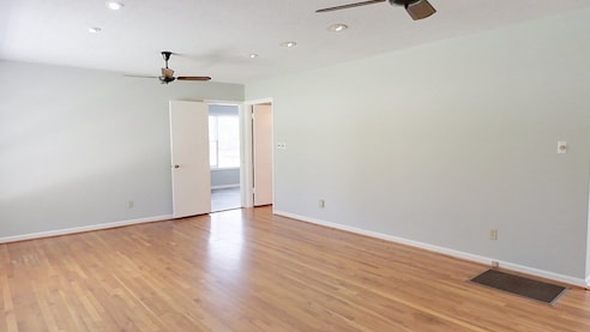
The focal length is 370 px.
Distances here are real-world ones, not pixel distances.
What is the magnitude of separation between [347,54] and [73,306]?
4.02 metres

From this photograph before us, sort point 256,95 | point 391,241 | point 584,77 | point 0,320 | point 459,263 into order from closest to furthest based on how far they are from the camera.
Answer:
point 0,320 → point 584,77 → point 459,263 → point 391,241 → point 256,95

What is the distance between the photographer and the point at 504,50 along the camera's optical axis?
12.4 ft

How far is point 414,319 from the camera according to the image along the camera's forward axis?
282 centimetres

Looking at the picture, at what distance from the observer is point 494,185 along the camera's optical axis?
3949 millimetres

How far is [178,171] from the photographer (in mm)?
6185

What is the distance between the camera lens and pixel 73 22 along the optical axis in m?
3.15

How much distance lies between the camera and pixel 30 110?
15.7ft

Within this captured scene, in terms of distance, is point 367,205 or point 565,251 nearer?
point 565,251

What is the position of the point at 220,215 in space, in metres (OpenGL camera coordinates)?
(-1.36, -0.89, -6.57)

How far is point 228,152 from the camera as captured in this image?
33.9 ft

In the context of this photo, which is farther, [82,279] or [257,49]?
[257,49]

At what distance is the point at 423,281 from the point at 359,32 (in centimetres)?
249

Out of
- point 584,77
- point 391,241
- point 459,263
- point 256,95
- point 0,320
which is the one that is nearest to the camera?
point 0,320

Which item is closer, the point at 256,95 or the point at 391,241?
the point at 391,241

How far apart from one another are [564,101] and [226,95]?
5018 mm

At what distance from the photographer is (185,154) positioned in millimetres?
6272

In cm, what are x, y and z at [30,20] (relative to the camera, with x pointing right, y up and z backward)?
(-233, 128, -309)

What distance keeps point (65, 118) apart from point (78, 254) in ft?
6.71

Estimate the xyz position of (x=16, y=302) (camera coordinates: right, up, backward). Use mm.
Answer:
(-2382, -1167, -2975)

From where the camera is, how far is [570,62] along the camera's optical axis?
3.44m

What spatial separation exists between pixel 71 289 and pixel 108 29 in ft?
8.08

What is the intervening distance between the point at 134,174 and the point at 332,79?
3449mm
